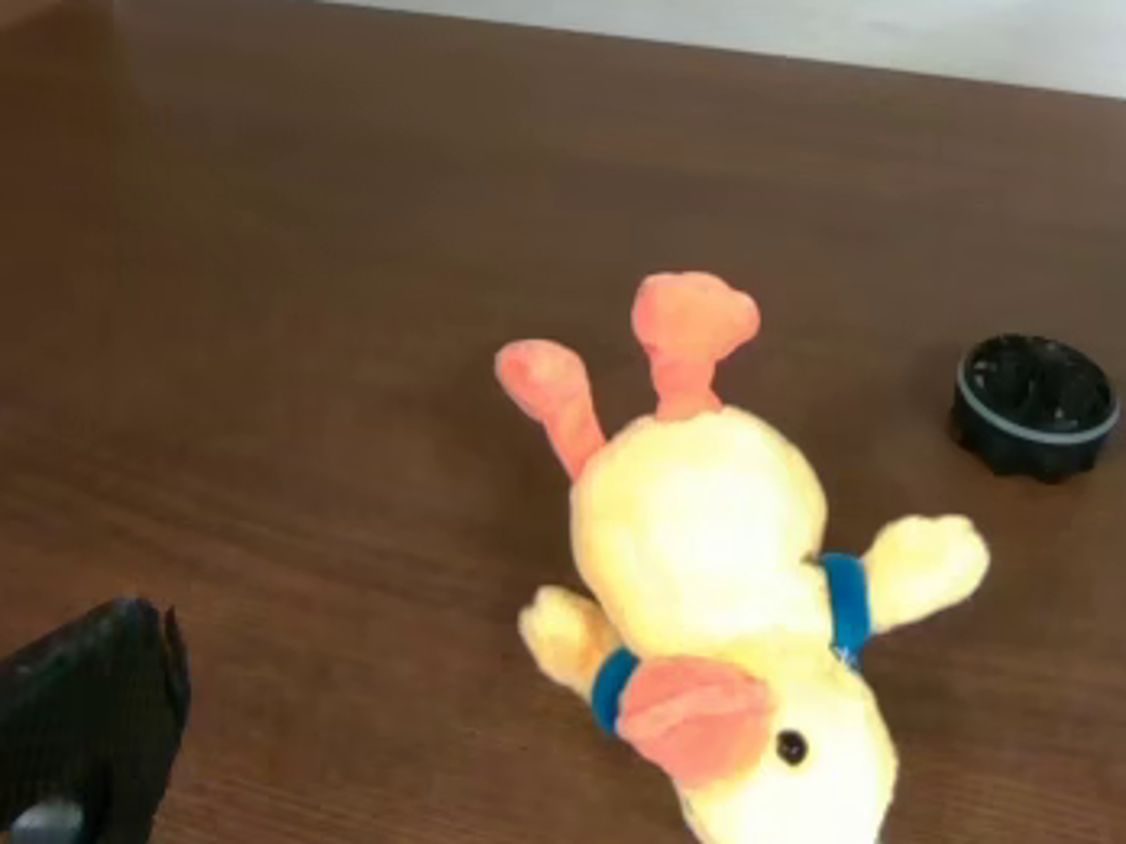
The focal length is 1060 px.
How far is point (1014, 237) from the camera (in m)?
0.464
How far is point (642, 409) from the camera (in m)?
0.366
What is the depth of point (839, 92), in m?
0.585
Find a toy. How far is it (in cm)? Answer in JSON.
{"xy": [706, 661], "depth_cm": 22.9}
